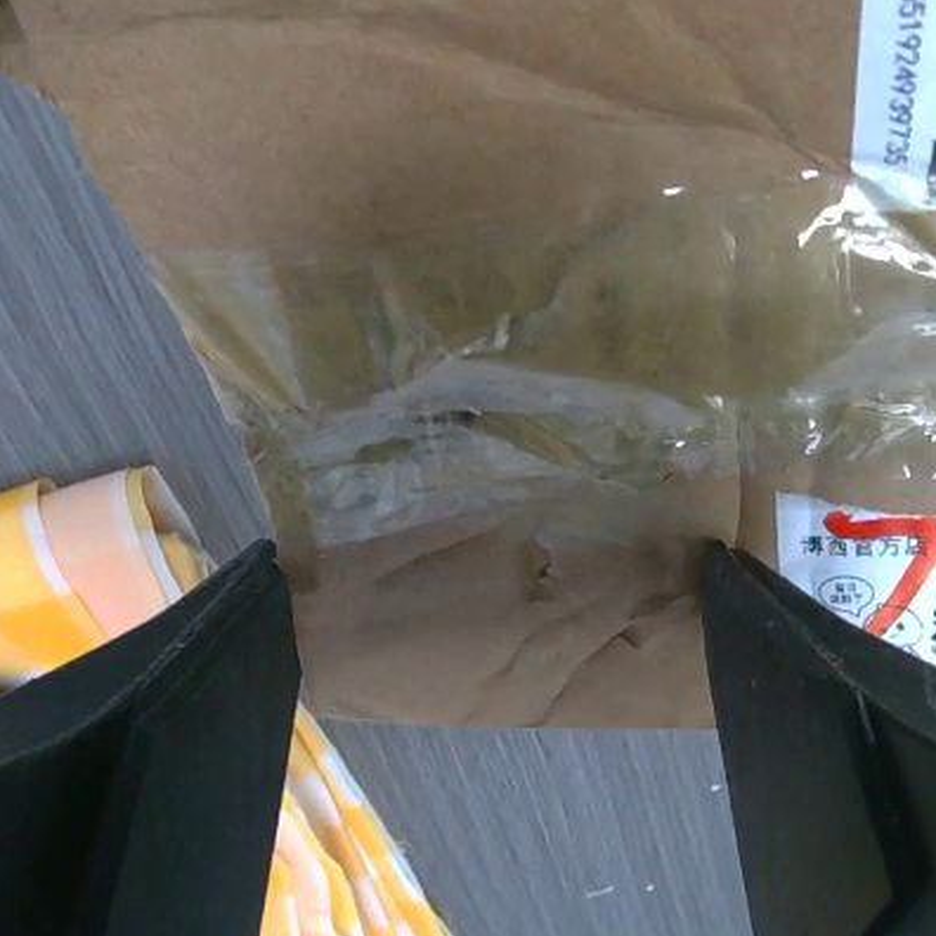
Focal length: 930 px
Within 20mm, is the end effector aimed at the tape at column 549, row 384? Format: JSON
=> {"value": false}
